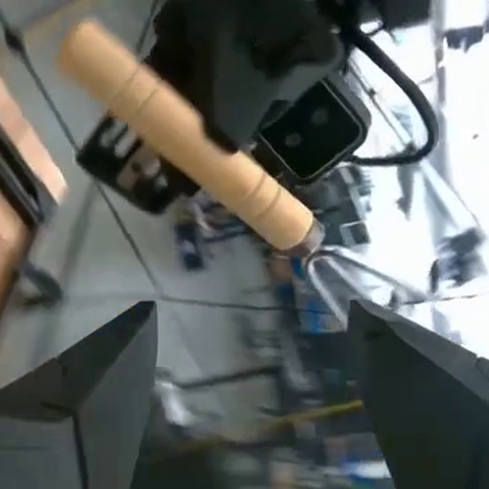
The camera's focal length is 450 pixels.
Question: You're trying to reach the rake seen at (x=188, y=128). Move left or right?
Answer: Left.

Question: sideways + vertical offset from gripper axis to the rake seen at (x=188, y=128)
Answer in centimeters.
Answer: Left by 1.8 centimeters and up by 4.0 centimeters.

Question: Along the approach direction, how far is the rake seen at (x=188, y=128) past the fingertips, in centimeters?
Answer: ~4.1 centimeters.

